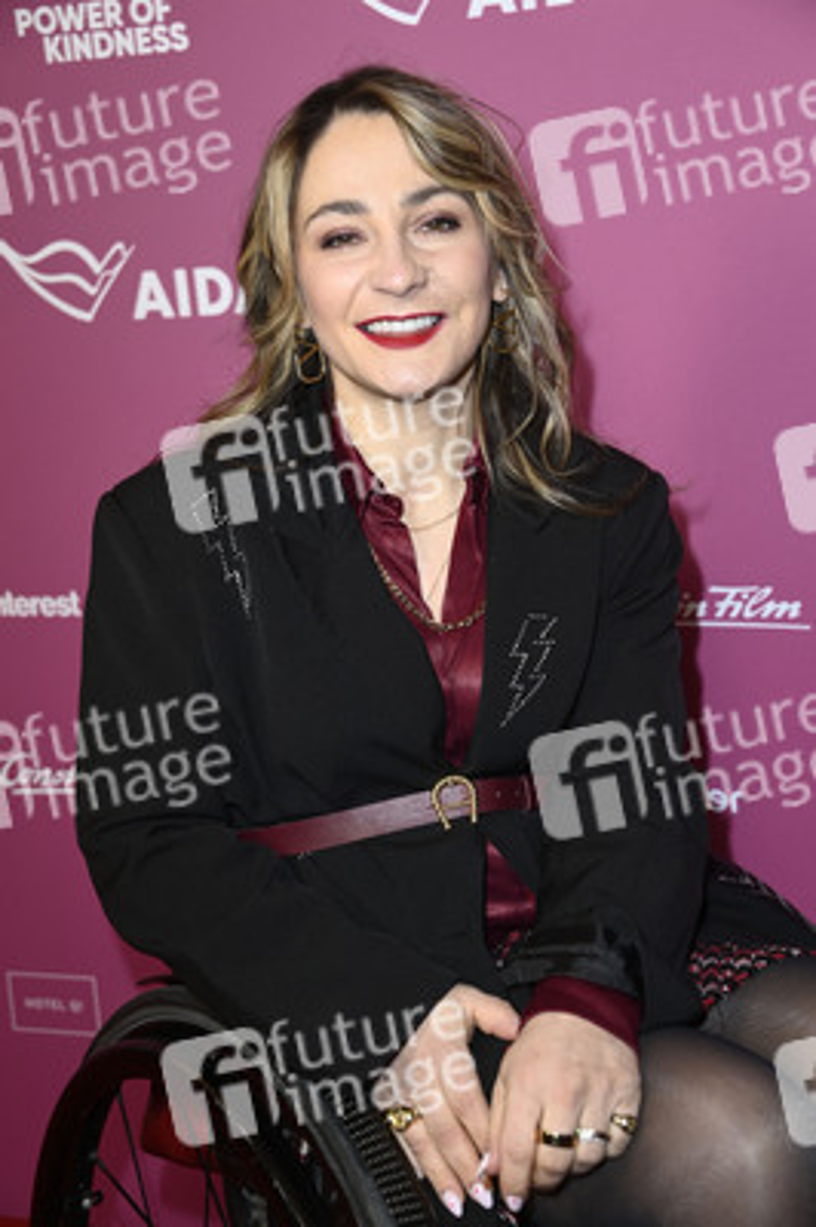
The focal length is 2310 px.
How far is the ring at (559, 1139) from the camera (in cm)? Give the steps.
Endpoints: (537, 1138), (576, 1141)
Actual span ≈ 2.2 cm
Span in pixels = √((576 - 537)² + (1141 - 1138)²) = 39 px
Depth = focal length × actual span / span in pixels = 2310 × 2.2 / 39 = 130.3 cm
